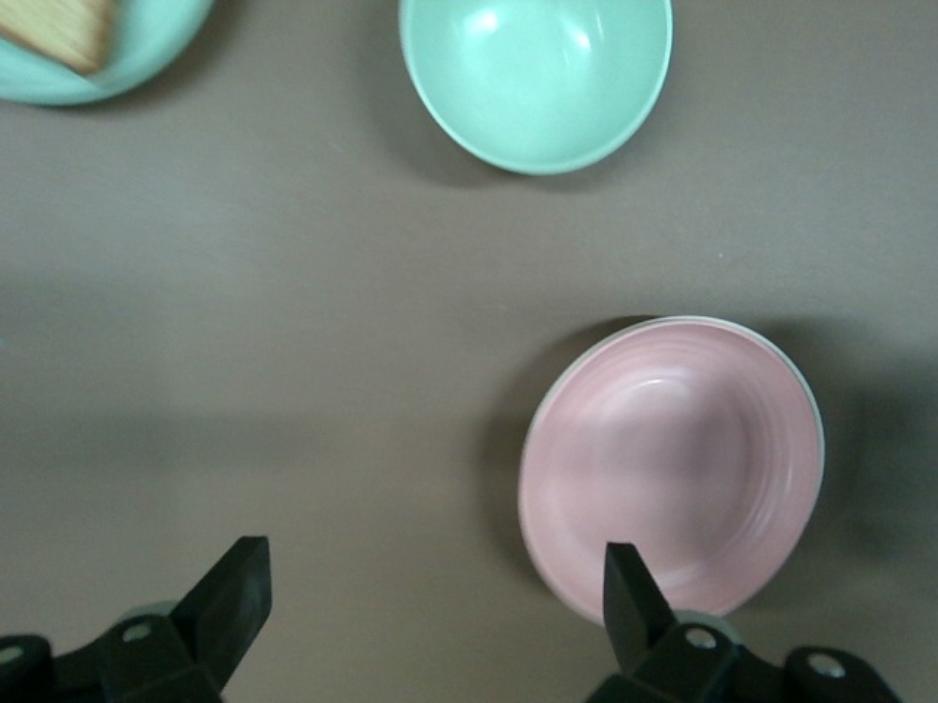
(1) how much to nudge the hand left or right for the pink plate at [676, 445]
[A] left 140mm [B] right 140mm
Solution: B
(2) how much to nudge the hand left or right for the blue plate at [154, 30]
[A] right 156mm [B] left 156mm
Solution: B
(3) What distance separates the pink plate at [676, 445] from the camera?
[A] 362mm [B] 130mm [C] 183mm [D] 258mm
Solution: A
(4) Give the along-axis distance from the fingertip plane to the blue plate at [154, 30].
[A] 79mm [B] 42mm [C] 149mm
Solution: C
